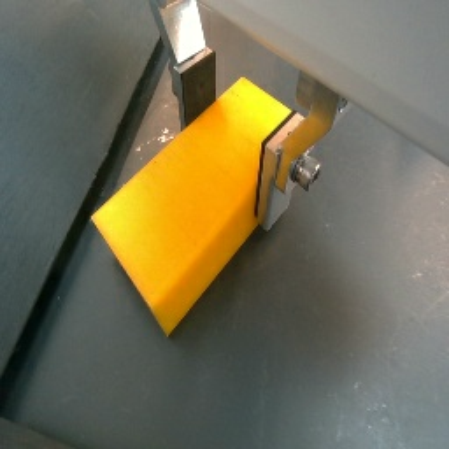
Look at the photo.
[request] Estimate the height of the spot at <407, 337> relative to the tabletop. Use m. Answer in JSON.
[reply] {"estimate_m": 0.000}
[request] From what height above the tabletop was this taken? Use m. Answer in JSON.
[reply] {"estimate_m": 0.123}
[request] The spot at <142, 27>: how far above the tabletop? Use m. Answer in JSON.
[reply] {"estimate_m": 0.020}
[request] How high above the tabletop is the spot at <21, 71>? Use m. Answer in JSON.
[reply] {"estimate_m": 0.046}
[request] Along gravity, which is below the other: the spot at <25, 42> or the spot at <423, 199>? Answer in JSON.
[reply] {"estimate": "spot at <423, 199>"}
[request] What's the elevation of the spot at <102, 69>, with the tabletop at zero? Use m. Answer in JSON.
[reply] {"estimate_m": 0.026}
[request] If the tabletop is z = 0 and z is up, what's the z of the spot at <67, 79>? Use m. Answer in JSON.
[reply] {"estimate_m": 0.034}
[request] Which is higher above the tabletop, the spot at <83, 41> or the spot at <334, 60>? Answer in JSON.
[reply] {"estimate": "spot at <334, 60>"}
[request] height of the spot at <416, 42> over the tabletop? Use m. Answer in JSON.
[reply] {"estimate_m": 0.091}
